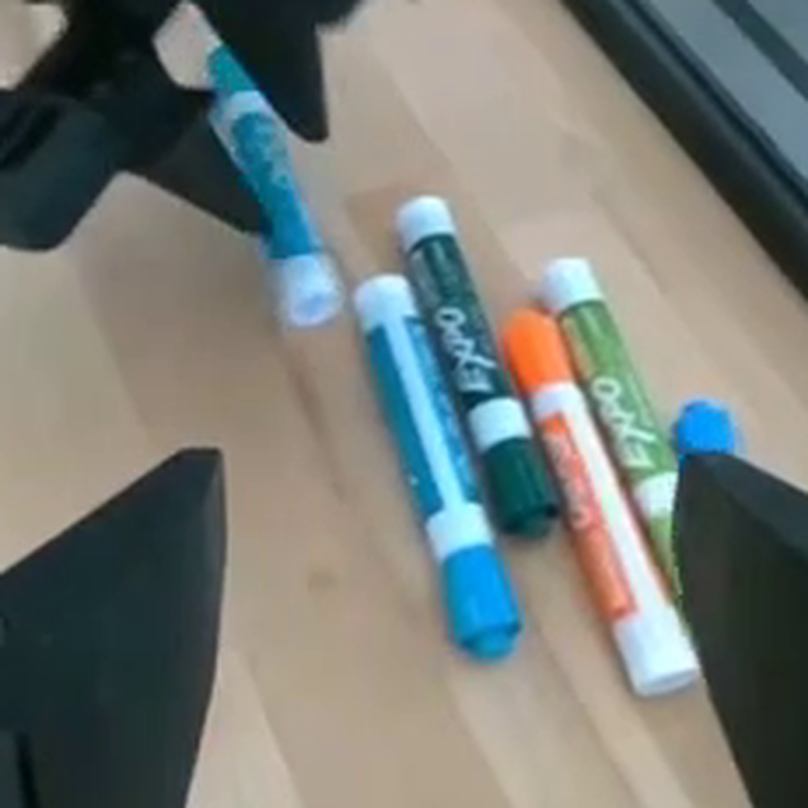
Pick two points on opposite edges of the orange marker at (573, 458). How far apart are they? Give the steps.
Real span: about 12.0 cm
Edge pixels: (514, 317), (671, 691)
Span in pixels = sqrt((671 - 514)^2 + (691 - 317)^2) = 406 px
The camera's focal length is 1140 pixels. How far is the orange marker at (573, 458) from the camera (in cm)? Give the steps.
Distance = focal length * real span / span in pixels = 1140 * 12.0 / 406 = 33.7 cm
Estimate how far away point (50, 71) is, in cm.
28.4
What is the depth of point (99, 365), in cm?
33.7
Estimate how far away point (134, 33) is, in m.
0.292
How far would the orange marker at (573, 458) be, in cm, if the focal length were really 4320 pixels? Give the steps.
Distance = focal length * real span / span in pixels = 4320 * 12.0 / 406 = 127.7 cm
